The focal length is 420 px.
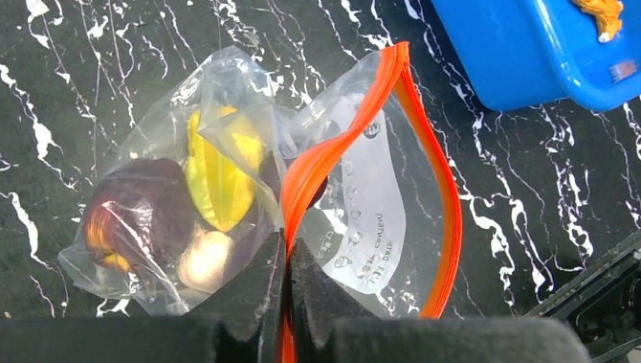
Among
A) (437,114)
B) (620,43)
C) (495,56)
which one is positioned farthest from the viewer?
(620,43)

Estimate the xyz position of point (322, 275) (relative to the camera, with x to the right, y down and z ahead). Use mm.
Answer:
(0, 23, 103)

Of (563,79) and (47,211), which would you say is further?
(563,79)

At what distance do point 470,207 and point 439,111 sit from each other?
0.103m

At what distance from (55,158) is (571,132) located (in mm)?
529

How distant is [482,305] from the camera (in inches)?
16.48

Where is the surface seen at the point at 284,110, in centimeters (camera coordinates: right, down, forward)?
(-3.3, -6.4, 37.4)

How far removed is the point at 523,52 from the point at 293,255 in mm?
333

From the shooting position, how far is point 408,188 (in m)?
0.409

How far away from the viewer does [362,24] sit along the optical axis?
41.8 cm

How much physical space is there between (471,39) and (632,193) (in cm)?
29.0

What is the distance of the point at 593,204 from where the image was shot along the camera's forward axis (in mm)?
490

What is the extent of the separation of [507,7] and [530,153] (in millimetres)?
174

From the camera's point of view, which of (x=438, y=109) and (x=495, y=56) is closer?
(x=495, y=56)

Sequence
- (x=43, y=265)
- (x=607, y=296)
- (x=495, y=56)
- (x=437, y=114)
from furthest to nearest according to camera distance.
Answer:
(x=607, y=296)
(x=437, y=114)
(x=495, y=56)
(x=43, y=265)

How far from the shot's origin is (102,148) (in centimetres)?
31.7

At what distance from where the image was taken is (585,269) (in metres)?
0.471

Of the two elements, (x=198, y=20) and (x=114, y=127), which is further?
(x=198, y=20)

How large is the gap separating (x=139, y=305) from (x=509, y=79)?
14.93 inches

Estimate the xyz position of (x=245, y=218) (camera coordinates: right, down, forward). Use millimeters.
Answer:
(-56, 28, 302)

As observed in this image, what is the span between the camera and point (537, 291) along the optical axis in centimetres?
44.5

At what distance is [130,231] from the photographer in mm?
274

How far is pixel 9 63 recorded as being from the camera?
0.302m
